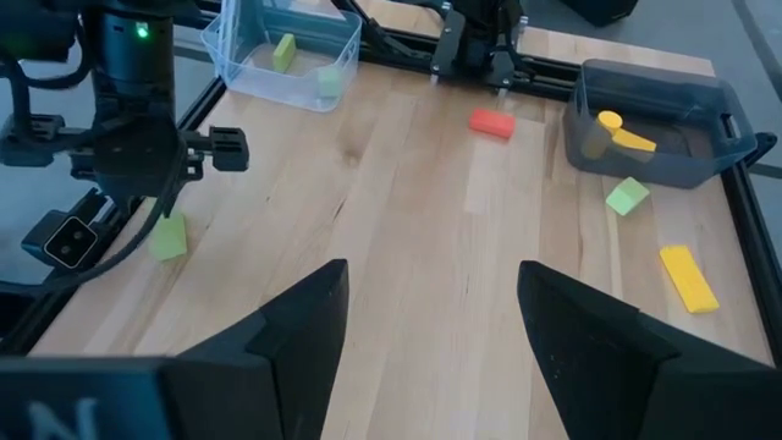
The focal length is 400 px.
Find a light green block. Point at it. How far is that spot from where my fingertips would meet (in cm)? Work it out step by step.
Where the fingertips would meet: pixel (427, 286), depth: about 10.9 cm
Light green block: pixel (628, 194), depth: about 48.3 cm
Ahead = object depth - fingertip depth = 48.3 - 10.9 = 37.4 cm
Right of the fingertips: about 28.4 cm
Down from the fingertips: about -4.8 cm
Total distance = sqrt(ahead^2 + right^2 + down^2) = sqrt(37.4^2 + 28.4^2 + (-4.8)^2) = 47.2 cm
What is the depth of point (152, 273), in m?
0.425
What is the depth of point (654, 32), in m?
2.184
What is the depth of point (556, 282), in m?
0.091
